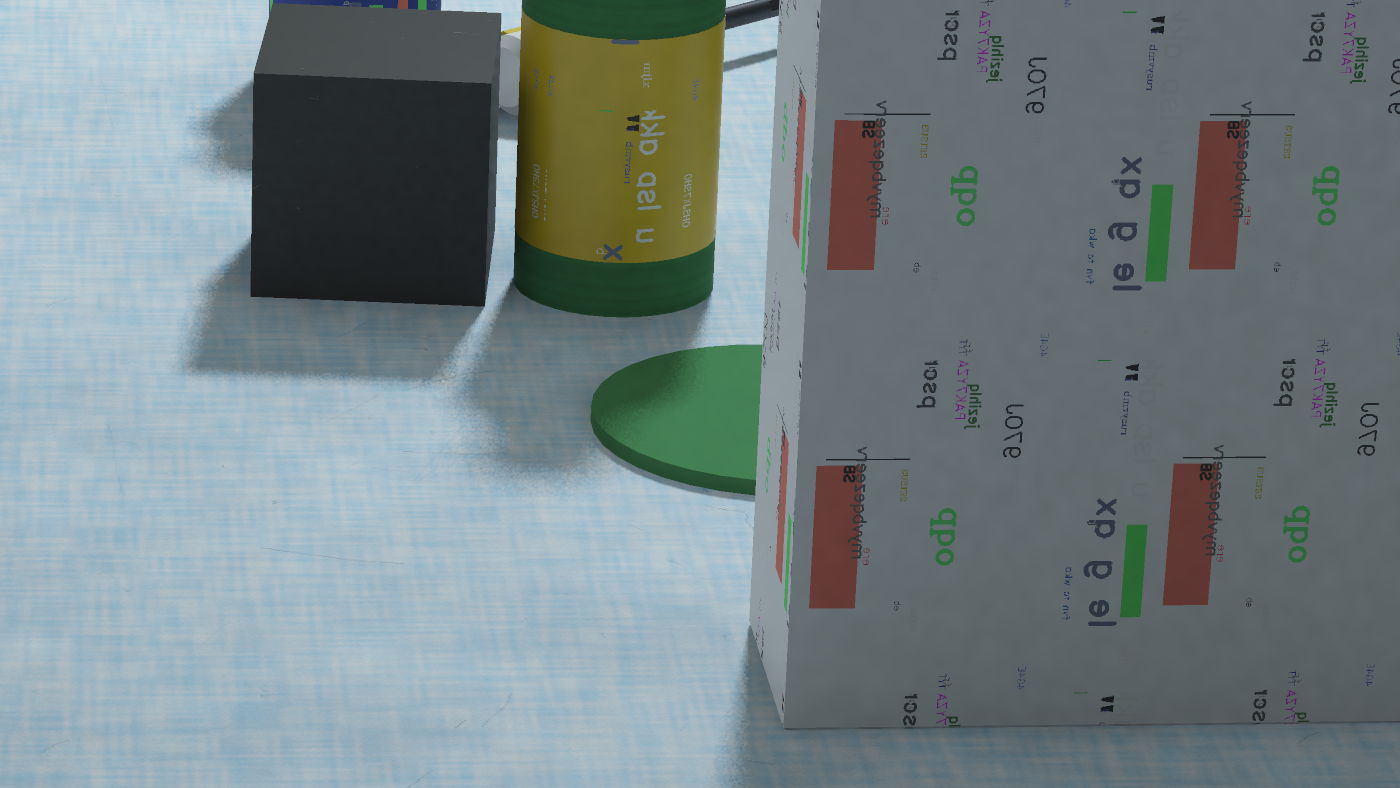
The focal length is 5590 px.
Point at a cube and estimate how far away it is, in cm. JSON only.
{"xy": [375, 154], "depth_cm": 143.6}
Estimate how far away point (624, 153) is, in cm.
143.2
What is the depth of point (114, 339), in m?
1.418
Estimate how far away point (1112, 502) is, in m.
1.201
